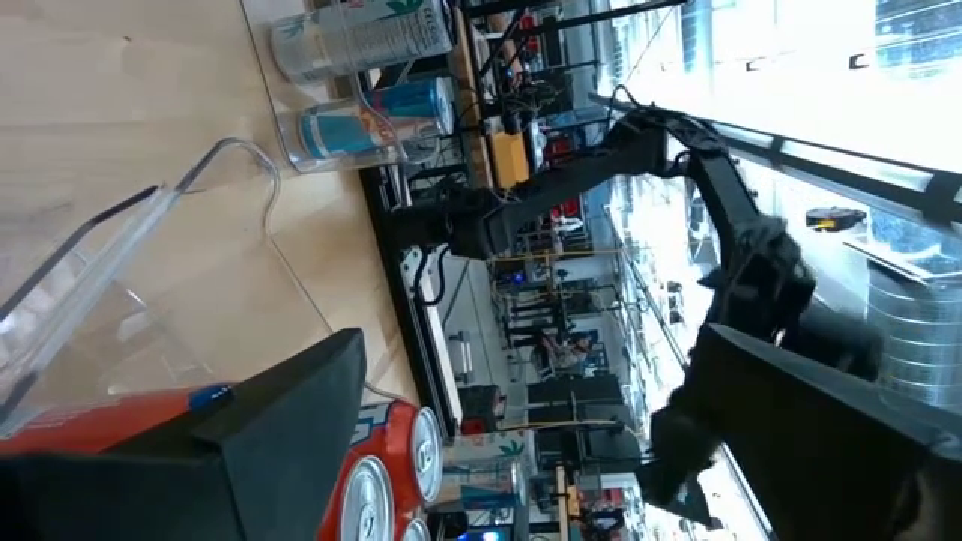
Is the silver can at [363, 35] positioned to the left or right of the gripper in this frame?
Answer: Confirmed: left.
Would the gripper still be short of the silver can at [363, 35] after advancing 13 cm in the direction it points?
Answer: yes
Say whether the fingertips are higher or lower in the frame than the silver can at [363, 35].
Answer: The fingertips are lower in the frame.
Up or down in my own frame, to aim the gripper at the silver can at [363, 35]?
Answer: It's up.
